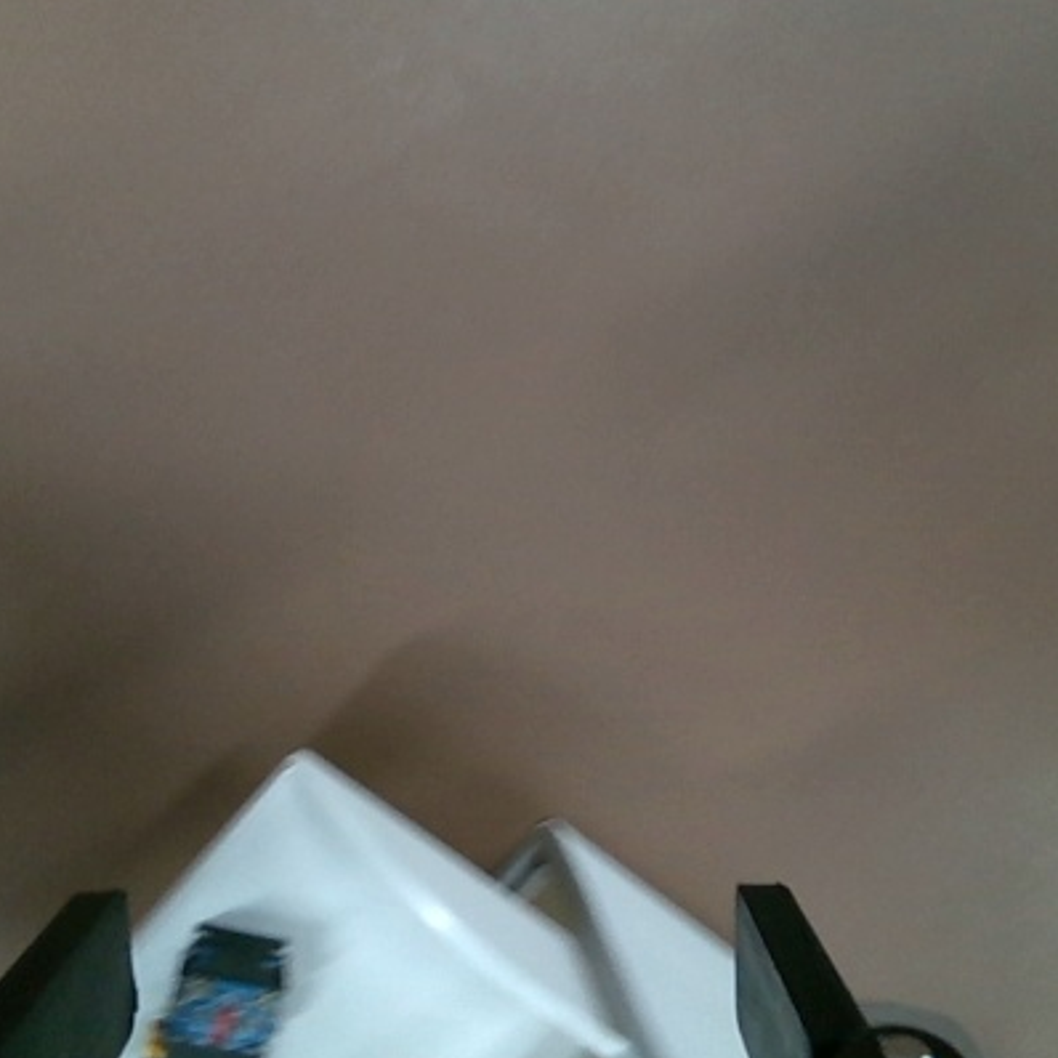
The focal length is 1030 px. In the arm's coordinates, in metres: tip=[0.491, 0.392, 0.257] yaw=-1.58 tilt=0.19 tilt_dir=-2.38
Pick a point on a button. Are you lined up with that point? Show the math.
Button: at (216, 1030)
Going straight down, the gripper lands at: (379, 516)
Offset right in the picture ≈ -0.067 m
Offset up in the picture ≈ -0.166 m
Picture right, in the arm's axes = (cos(yaw), sin(yaw)) = (cos(-1.58), sin(-1.58)) = (-0.009, -1.000)
Picture up, in the arm's axes = (-sin(yaw), cos(yaw)) = (1.000, -0.009)
Move = offset right × picture right + offset up × picture up = -0.067 × (-0.009, -1.000) + (-0.166) × (1.000, -0.009) = (-0.165, 0.068) m
New position = tip + move = (0.491, 0.392) + (-0.165, 0.068) = (0.326, 0.460) m
Length of the move = √((-0.165)² + 0.068²) = 0.178 m
Lined up (within 0.02 m)? 0.178 ≥ 0.02, so no
